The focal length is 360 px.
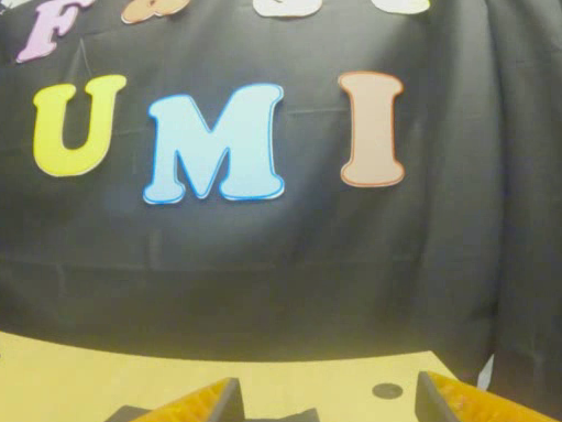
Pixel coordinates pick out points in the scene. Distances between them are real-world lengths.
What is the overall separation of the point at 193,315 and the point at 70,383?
0.336 meters

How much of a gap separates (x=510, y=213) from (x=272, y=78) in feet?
2.279

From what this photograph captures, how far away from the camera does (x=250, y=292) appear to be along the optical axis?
75.8 centimetres

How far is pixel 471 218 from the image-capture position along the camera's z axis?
0.757m

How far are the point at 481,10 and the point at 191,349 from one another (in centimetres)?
132.1

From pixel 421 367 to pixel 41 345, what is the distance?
0.883m

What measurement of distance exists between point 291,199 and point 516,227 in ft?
1.780

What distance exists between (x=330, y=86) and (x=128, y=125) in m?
0.522

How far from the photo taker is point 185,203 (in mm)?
779

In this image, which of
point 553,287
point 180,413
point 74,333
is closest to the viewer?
point 180,413

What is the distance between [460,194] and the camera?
30.14 inches

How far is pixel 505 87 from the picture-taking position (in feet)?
2.440

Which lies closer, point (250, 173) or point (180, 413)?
point (180, 413)

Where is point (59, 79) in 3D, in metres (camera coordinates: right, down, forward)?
(-0.703, -0.465, 0.872)

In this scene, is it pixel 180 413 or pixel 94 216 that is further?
pixel 94 216

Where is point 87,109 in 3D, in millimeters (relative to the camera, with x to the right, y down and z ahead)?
(-554, -326, 855)

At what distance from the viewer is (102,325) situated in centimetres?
76.3

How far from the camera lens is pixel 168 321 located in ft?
2.476

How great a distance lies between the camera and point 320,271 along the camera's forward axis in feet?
2.515

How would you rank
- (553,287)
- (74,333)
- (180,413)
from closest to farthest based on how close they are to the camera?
(180,413) < (553,287) < (74,333)

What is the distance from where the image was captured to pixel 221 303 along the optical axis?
75.3 cm

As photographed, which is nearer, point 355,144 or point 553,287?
point 553,287

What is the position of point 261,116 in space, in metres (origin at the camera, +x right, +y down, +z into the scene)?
(-0.049, -0.248, 0.789)
